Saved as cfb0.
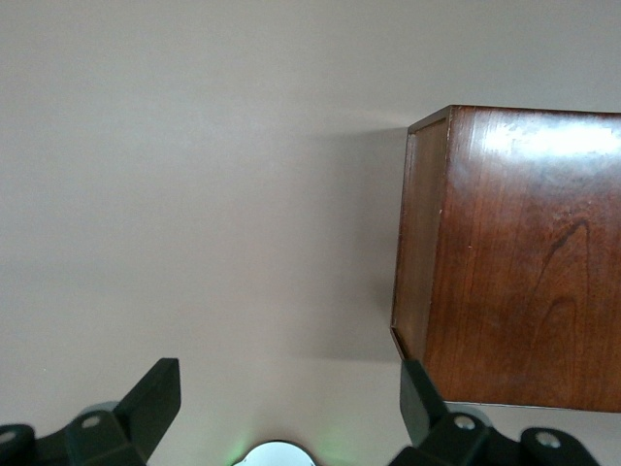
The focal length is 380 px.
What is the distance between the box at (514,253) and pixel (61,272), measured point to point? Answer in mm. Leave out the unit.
711
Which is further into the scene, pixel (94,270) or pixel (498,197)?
pixel (94,270)
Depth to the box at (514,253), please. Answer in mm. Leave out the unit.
417
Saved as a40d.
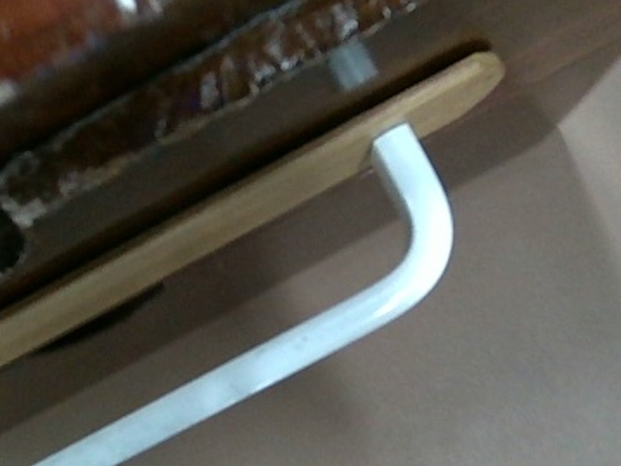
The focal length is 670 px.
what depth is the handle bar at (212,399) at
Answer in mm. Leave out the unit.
119
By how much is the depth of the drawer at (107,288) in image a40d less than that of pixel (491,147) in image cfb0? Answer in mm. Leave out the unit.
265
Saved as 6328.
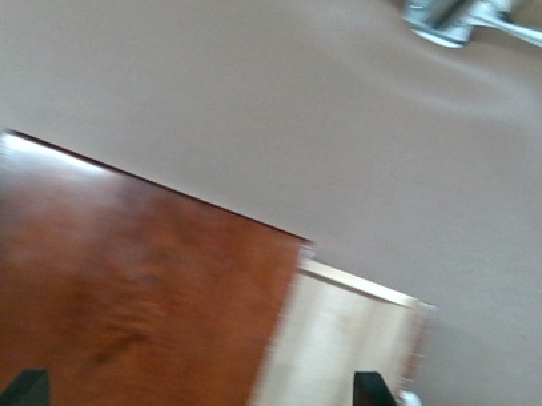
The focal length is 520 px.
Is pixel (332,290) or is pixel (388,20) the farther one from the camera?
pixel (388,20)
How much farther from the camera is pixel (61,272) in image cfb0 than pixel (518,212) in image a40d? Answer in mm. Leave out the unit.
375
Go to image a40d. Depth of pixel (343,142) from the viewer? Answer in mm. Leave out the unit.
126
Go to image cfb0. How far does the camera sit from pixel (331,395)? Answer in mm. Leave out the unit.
681
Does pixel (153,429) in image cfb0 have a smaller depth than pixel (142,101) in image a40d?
Nope.
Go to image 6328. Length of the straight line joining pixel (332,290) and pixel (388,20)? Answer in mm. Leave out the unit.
356
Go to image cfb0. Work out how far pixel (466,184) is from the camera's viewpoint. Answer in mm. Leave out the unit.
406
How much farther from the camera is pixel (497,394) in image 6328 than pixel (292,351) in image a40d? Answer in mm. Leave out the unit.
508
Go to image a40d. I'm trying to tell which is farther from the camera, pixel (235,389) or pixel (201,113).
pixel (235,389)
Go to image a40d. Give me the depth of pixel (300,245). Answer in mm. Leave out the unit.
276
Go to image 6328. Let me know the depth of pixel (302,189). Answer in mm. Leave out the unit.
624
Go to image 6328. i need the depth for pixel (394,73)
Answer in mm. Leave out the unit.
644
